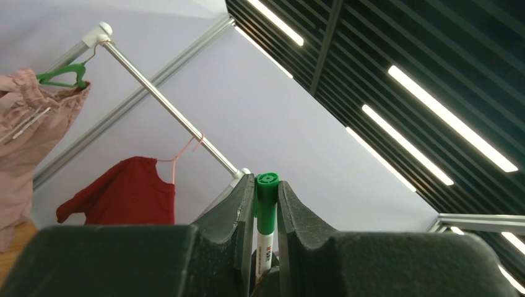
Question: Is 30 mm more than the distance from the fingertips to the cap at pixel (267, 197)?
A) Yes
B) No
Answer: A

